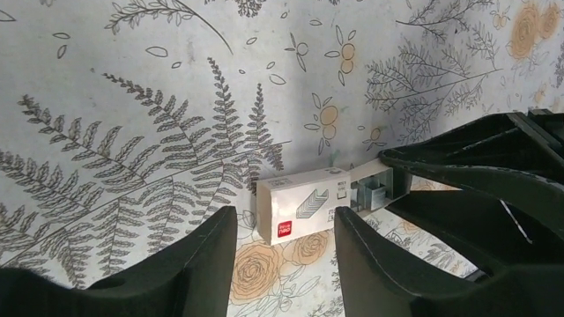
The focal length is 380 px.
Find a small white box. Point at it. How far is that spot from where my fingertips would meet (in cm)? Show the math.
Where the fingertips would meet: at (286, 209), depth: about 14.9 cm
Small white box: at (300, 197), depth: about 19.9 cm
Forward = object depth - fingertip depth = 19.9 - 14.9 = 5.0 cm
Right of the fingertips: about 0.6 cm
Down from the fingertips: about 0.0 cm
Total distance = sqrt(forward^2 + right^2 + down^2) = sqrt(5.0^2 + 0.6^2 + 0.0^2) = 5.0 cm
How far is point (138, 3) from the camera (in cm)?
14.5
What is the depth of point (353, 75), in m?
0.218
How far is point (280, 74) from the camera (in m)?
0.190
